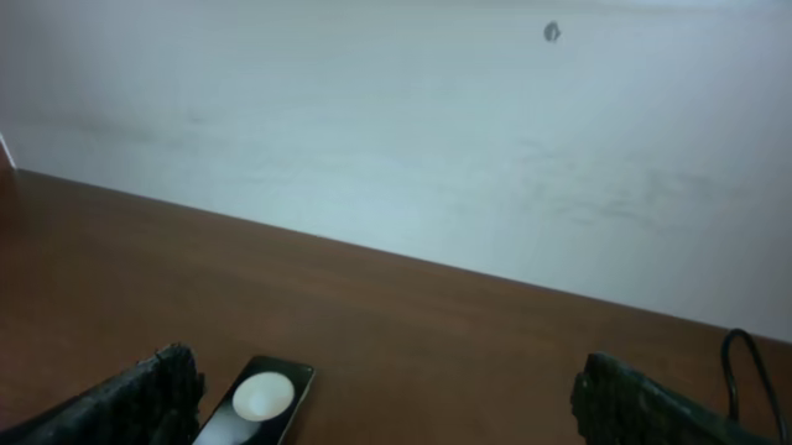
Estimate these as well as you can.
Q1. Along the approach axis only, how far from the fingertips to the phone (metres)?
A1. 0.172 m

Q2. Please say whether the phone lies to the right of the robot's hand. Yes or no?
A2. No

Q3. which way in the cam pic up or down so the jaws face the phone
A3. Down

